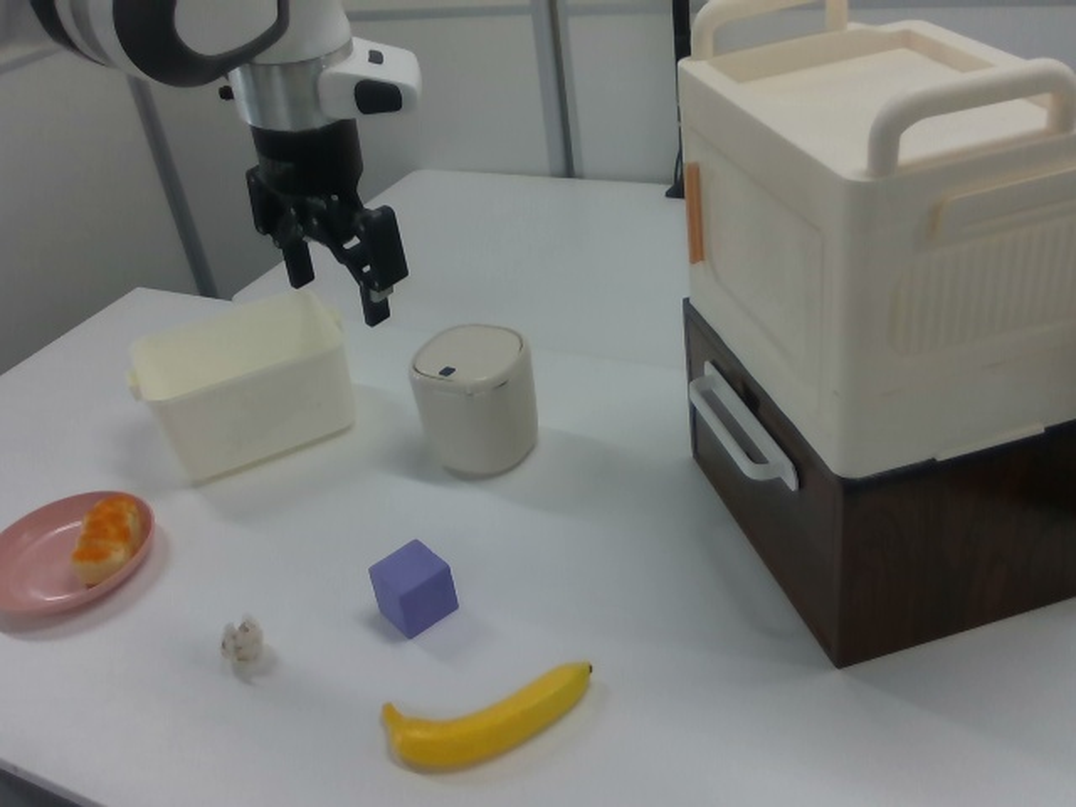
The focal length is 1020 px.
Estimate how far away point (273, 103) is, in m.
0.690
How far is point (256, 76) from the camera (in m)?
0.680
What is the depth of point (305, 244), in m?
0.850
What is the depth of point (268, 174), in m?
0.743
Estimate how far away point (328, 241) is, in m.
0.775
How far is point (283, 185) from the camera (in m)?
0.739
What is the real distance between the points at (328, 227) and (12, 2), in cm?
24.7
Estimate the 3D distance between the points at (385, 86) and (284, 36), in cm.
7.5
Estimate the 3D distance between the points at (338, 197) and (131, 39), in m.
0.197
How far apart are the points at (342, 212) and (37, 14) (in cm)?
23.0
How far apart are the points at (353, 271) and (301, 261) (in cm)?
9.2
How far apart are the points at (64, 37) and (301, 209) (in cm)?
20.6
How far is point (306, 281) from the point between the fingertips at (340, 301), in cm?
4.4
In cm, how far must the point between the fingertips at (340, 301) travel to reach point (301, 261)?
5.0
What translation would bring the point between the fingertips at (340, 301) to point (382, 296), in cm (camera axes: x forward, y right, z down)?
-4.5, 4.2, 0.1
